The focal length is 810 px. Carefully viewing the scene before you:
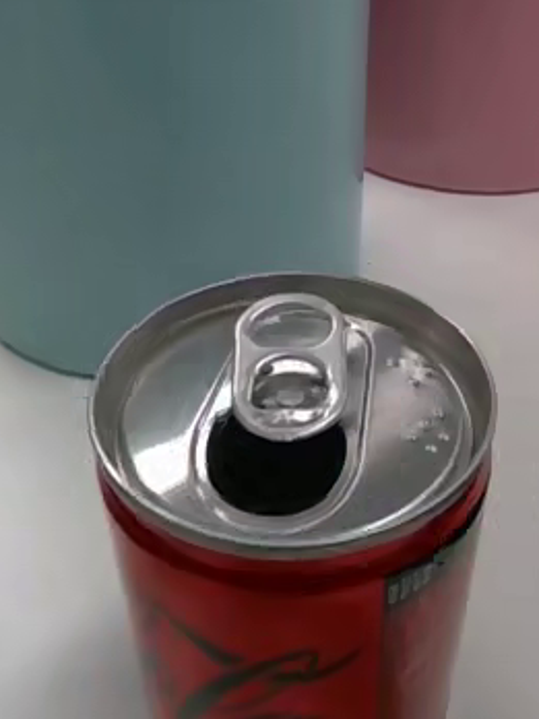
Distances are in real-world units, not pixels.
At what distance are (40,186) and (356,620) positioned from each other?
0.167m

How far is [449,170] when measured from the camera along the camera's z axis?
35.4cm

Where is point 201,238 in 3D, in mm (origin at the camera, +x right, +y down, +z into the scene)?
(-20, -36, 236)

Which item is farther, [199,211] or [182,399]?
[199,211]

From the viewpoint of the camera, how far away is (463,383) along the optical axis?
0.360ft

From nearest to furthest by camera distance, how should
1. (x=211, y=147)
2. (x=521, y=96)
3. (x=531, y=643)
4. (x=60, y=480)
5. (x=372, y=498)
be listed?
(x=372, y=498), (x=531, y=643), (x=211, y=147), (x=60, y=480), (x=521, y=96)

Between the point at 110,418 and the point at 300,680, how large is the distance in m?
0.040

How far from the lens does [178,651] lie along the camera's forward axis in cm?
10.7

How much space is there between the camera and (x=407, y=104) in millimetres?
344

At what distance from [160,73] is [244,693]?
15.1 centimetres

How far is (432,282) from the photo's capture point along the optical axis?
0.309 meters

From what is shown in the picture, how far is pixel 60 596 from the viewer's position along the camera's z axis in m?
0.208

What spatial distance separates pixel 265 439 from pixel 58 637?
121 millimetres

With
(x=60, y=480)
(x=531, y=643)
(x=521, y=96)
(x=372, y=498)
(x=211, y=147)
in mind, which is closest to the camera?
(x=372, y=498)

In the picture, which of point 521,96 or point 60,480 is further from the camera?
point 521,96

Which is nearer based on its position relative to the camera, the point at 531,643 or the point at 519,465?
the point at 531,643

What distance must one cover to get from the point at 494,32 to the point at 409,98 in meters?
0.045

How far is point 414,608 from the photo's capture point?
0.101m

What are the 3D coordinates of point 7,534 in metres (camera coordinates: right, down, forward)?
(-0.071, 0.046, 0.224)

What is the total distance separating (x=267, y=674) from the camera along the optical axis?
103 mm

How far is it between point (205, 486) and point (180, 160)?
13.9cm

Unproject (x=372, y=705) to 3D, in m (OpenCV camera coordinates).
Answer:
(0.013, 0.044, 0.110)

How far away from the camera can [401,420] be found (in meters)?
0.106
